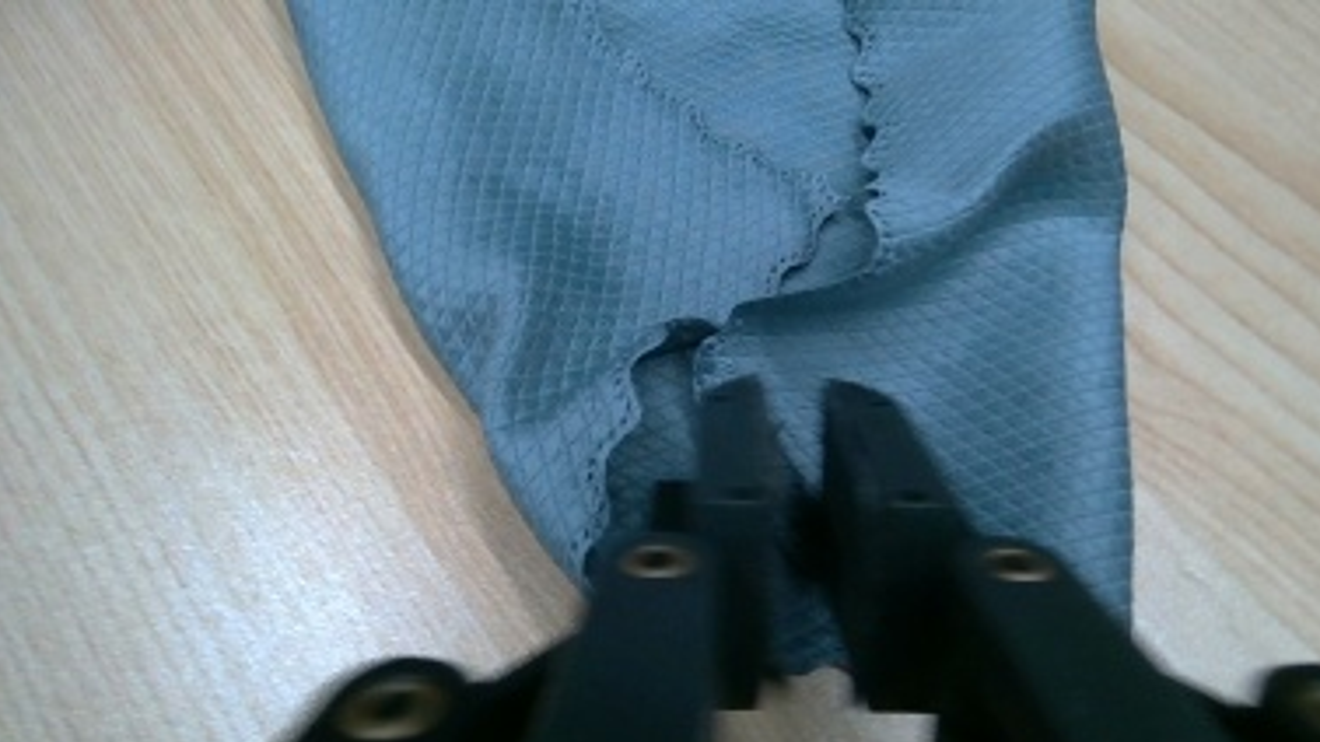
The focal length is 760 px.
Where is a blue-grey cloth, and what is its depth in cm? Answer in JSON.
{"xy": [702, 190], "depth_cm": 11.9}
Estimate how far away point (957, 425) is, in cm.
10.1
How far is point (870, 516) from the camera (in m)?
0.07
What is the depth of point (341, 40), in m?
0.12
